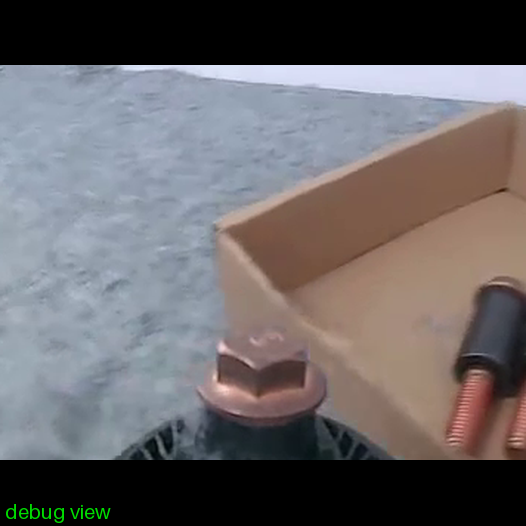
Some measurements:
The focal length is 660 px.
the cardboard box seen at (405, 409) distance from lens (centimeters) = 15.9
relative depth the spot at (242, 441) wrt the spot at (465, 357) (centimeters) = -9.3
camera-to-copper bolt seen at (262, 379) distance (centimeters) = 10.6
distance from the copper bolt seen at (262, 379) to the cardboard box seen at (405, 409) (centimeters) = 6.5
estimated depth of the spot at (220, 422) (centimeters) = 10.9
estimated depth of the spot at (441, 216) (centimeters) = 28.5
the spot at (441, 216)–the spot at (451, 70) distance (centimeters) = 13.9
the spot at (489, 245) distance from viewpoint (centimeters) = 26.7
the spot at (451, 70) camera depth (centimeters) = 38.5
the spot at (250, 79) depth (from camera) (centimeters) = 44.7
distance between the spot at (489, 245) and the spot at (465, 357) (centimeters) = 8.1
